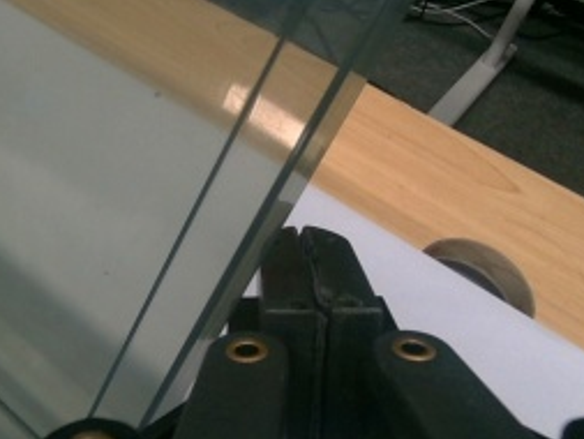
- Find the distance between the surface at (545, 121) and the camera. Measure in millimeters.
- 1373 millimeters.
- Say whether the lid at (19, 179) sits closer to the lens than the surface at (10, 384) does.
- No.
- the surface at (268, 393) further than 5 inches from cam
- No.
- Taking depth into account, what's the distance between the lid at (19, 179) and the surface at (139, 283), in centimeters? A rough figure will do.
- 6 centimeters.
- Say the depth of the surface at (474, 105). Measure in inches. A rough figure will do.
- 54 inches.
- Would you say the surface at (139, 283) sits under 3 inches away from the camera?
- No.
